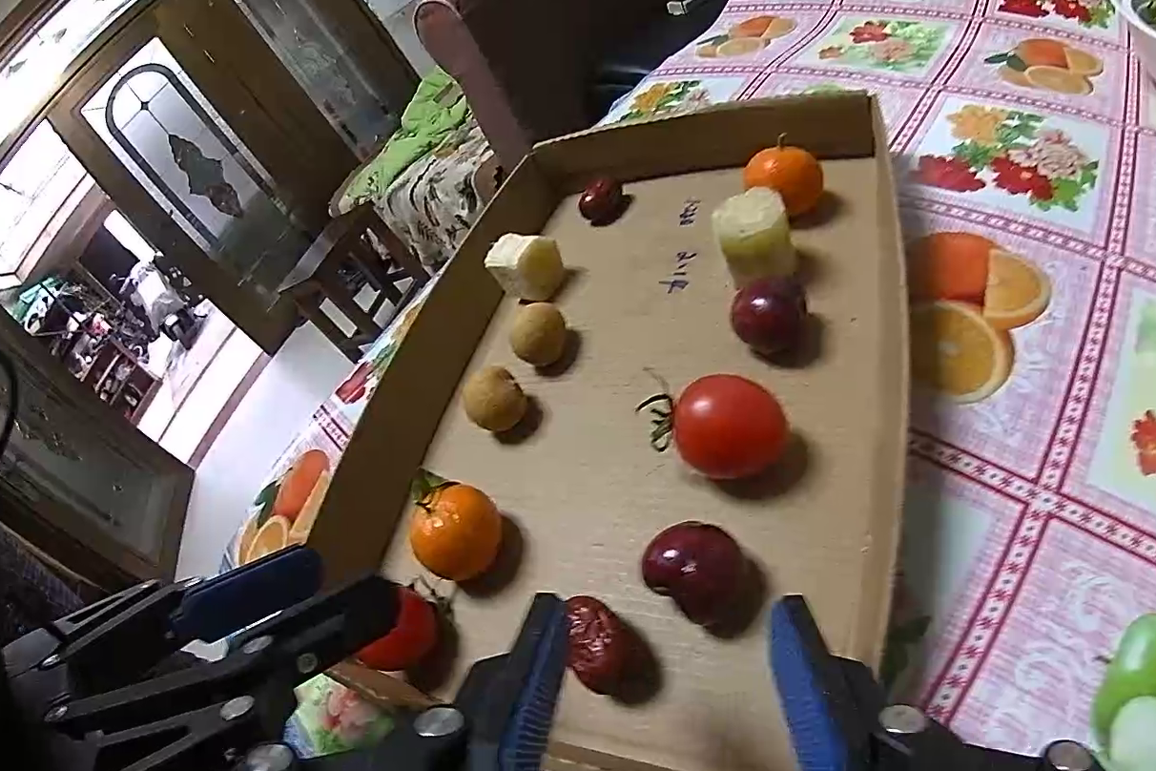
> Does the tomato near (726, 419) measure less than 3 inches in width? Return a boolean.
true
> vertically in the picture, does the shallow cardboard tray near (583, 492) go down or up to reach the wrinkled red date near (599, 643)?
down
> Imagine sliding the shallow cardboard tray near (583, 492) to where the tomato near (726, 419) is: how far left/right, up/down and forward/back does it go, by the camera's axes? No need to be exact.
right: 2 inches, up: 1 inch and back: 2 inches
